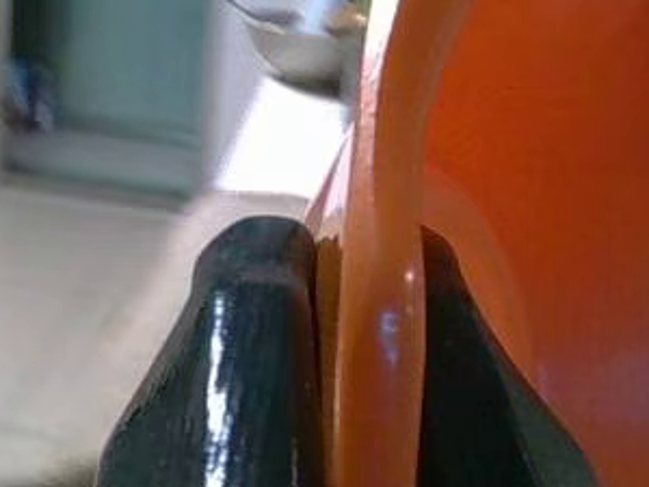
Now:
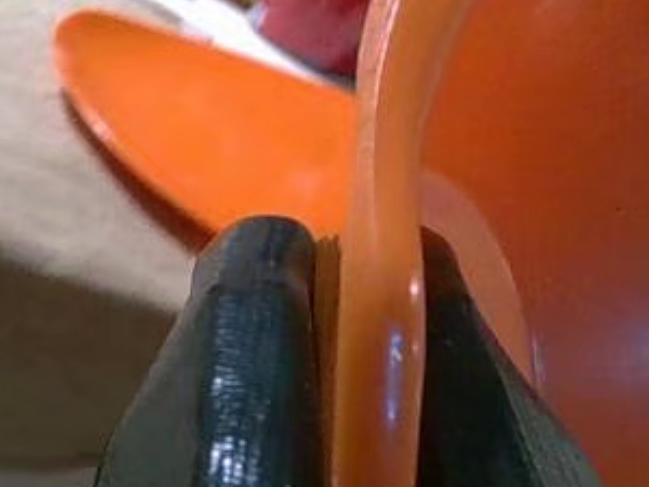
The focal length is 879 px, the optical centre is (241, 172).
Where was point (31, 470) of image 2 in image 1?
out of view
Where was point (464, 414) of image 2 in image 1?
on the gripper
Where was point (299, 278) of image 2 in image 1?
on the gripper
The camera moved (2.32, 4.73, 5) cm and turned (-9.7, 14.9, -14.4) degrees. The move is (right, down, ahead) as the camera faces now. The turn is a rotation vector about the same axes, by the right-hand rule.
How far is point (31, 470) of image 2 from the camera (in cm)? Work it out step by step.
Same point in image 1: out of view, so can't triangulate
Depth ≈ 33.9 cm
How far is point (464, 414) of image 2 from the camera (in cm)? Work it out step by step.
Same point in image 1: it moves with the camera, so can't triangulate
Depth ≈ 6.2 cm
